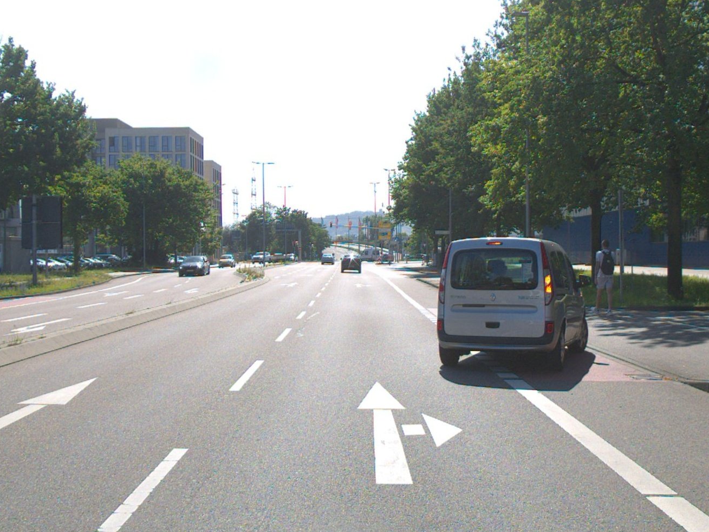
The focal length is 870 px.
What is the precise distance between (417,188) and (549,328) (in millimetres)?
60988

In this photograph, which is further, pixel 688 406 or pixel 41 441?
pixel 688 406

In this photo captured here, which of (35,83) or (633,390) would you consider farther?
(35,83)

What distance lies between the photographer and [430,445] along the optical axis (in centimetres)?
721

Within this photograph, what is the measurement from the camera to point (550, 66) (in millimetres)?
29107

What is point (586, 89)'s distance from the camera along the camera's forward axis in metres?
27.4

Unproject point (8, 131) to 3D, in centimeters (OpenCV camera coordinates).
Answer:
(-1805, -669, 4589)

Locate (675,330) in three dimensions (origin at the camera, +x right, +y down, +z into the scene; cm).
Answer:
(618, 119, 1673)

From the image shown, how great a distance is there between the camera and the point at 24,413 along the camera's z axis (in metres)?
8.41

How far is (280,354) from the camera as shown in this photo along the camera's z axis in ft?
45.1

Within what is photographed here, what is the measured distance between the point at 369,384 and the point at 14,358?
526 cm

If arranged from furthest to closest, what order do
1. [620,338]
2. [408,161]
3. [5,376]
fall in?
[408,161] > [620,338] > [5,376]

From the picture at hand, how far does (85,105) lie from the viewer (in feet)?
167

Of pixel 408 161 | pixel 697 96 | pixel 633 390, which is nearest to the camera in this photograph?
pixel 633 390

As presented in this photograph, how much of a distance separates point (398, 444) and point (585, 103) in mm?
27021

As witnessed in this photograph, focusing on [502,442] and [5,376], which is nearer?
[502,442]

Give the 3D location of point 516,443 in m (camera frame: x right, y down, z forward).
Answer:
(1.35, 1.41, 7.30)

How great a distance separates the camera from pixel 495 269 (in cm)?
1370

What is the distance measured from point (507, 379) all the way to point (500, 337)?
929 mm

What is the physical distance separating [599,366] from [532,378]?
206 centimetres

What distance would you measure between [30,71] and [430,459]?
50733 mm

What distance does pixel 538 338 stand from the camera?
11.6 m

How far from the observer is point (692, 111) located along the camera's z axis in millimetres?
31324
